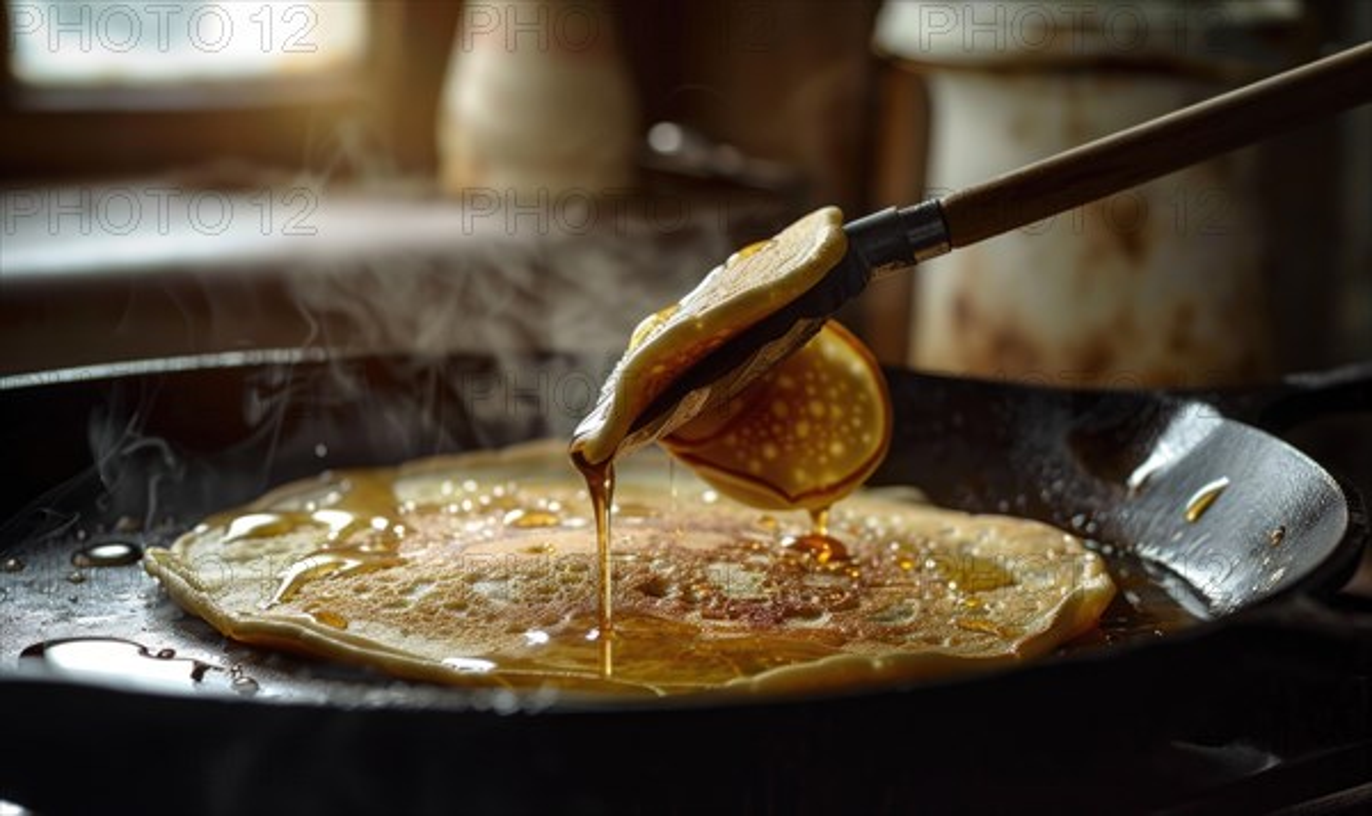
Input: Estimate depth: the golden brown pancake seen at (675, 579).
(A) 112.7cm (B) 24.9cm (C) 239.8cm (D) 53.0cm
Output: D
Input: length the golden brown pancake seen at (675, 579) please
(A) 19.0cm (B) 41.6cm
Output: A
